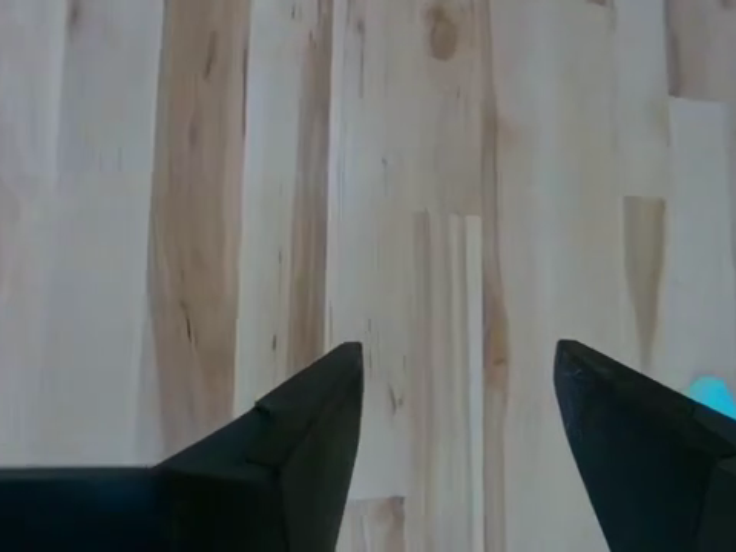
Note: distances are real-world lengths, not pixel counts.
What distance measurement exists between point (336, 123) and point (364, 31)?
0.189ft

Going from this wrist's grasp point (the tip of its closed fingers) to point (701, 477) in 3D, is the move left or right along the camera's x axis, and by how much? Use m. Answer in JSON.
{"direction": "right", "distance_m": 0.019}

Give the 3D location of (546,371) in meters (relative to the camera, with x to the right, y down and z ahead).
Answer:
(0.104, 0.055, 0.277)

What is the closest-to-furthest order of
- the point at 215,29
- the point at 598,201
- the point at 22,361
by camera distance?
the point at 22,361
the point at 215,29
the point at 598,201

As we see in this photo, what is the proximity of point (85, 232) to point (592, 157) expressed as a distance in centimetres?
28.2

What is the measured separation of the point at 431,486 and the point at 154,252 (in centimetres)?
18.7

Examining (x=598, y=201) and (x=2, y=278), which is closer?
(x=2, y=278)

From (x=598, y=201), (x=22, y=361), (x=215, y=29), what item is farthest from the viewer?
(x=598, y=201)

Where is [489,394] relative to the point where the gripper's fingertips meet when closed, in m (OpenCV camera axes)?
(0.047, 0.046, 0.164)

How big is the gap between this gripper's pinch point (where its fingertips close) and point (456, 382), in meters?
0.169

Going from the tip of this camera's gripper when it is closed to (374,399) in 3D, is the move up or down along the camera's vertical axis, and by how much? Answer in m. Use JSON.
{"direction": "down", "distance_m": 0.045}

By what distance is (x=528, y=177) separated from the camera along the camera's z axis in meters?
0.288

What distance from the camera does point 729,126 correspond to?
0.311 m

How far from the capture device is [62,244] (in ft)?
0.824

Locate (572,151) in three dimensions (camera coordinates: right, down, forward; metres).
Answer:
(0.126, -0.077, 0.293)

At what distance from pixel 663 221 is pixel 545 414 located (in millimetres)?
145

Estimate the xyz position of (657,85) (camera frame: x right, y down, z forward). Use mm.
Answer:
(189, -125, 306)

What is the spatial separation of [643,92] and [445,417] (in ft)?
0.793

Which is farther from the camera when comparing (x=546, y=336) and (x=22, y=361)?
(x=546, y=336)

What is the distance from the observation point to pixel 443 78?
0.941 ft

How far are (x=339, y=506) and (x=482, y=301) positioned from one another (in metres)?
0.203

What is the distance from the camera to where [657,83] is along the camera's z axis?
1.006ft

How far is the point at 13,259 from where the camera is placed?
248mm

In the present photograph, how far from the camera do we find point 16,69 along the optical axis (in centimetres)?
25.7

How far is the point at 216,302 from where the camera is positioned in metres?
0.258

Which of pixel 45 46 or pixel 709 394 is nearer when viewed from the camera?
pixel 45 46

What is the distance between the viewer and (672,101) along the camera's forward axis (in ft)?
1.007
